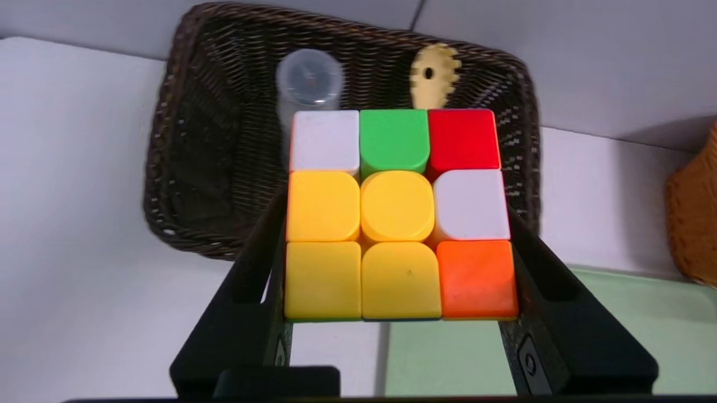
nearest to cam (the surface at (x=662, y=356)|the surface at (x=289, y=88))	The surface at (x=289, y=88).
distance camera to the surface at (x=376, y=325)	34.8 centimeters.
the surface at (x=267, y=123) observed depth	37.0 centimeters.
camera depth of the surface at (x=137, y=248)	33.5 centimeters.
